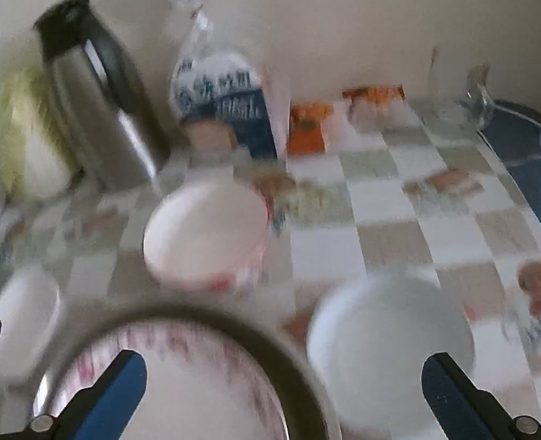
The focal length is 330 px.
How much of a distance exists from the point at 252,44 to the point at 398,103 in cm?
21.4

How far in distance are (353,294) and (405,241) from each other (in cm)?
11.4

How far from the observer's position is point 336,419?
0.162 m

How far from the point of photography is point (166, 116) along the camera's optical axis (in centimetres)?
50.2

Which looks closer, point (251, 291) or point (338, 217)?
point (251, 291)

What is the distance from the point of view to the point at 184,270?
1.032 feet

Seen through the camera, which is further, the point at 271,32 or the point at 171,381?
the point at 271,32

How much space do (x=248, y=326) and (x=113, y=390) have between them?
141 millimetres

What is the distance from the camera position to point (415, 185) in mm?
356

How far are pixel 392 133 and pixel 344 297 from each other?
0.292 metres

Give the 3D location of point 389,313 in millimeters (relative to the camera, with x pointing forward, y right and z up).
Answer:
(229, 89, -68)

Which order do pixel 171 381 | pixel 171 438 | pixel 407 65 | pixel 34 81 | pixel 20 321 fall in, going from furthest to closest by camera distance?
pixel 407 65 → pixel 34 81 → pixel 20 321 → pixel 171 381 → pixel 171 438

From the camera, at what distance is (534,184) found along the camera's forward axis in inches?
12.93

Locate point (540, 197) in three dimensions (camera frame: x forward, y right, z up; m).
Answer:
(0.313, 0.335, 0.038)

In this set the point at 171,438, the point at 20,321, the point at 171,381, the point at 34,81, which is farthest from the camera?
the point at 34,81

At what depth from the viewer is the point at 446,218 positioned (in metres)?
0.317

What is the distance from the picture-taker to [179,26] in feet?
1.308

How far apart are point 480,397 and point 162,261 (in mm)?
265

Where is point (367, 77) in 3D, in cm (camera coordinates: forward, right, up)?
(45.8, 14.4, 22.0)

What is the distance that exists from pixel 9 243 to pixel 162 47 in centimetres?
38.8

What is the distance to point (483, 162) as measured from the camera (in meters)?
0.369

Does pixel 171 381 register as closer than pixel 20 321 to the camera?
Yes

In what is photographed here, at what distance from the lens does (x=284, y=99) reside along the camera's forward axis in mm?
393
